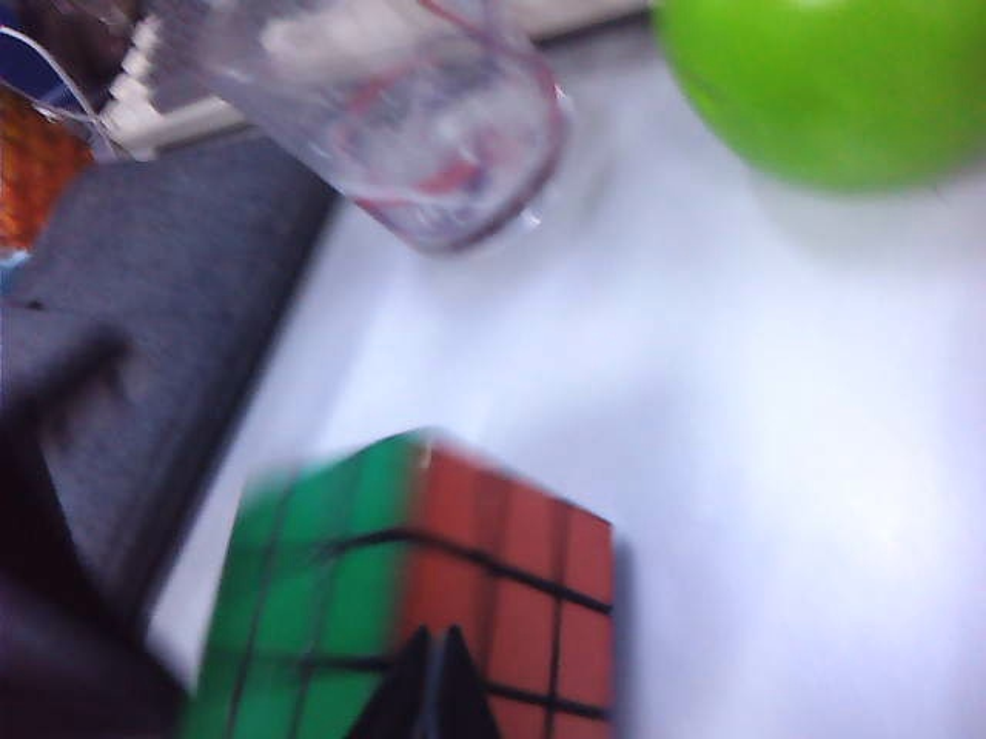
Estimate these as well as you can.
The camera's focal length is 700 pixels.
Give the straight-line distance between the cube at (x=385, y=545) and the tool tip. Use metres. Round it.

0.02 metres.

